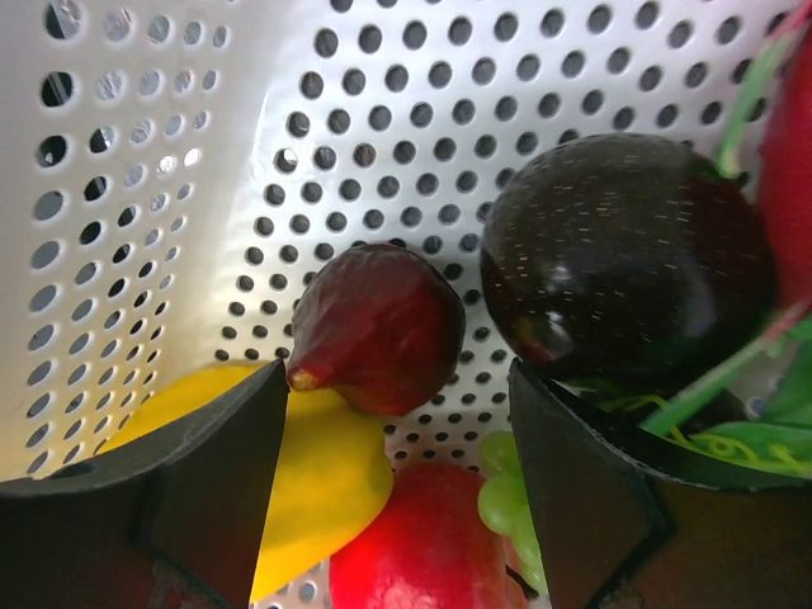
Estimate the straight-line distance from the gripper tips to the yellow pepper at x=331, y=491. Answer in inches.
1.5 inches

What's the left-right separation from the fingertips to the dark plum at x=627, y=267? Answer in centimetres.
Right by 4.9 centimetres

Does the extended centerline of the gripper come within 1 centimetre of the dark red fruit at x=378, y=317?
Nope

